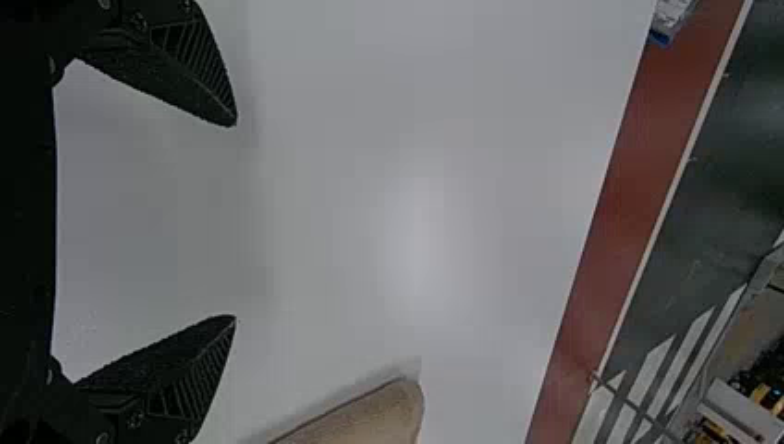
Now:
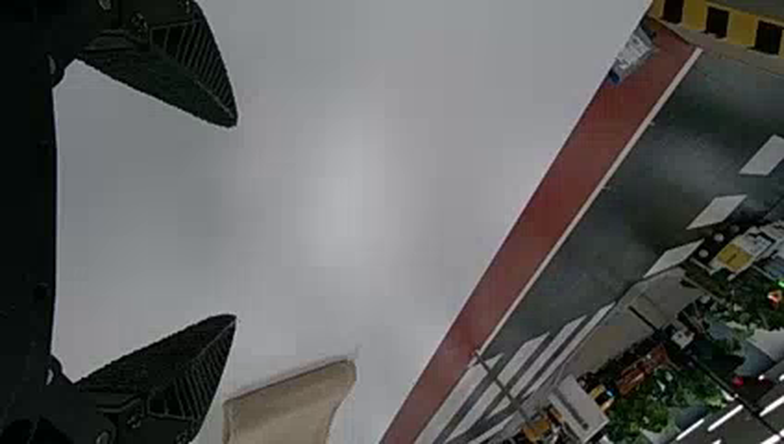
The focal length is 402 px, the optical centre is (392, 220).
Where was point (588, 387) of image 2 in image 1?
[746, 389]
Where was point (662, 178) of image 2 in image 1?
[760, 131]
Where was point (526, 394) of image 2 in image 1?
[668, 412]
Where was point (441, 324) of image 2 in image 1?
[534, 365]
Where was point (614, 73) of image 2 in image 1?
[660, 33]
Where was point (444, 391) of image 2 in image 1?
[570, 424]
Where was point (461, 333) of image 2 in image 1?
[569, 357]
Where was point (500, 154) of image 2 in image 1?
[543, 149]
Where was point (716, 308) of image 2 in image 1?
out of view
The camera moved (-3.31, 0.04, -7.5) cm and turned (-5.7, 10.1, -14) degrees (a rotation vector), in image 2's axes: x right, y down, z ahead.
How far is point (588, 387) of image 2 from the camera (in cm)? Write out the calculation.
Same point in image 1: (746, 389)
Lens distortion: small
Without the rotation = (746, 389) rotated by (5.7, -10.1, 14) degrees = (589, 388)
Disparity in x = 589 - 588 = 1 px, too small to triangulate
Depth by eye: about 809.7 cm
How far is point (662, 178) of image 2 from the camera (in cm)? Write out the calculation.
Same point in image 1: (760, 131)
Lens distortion: small
Without the rotation = (760, 131) rotated by (5.7, -10.1, 14) degrees = (665, 177)
Disparity in x = 665 - 662 = 3 px, too small to triangulate
Depth by eye: about 348.5 cm
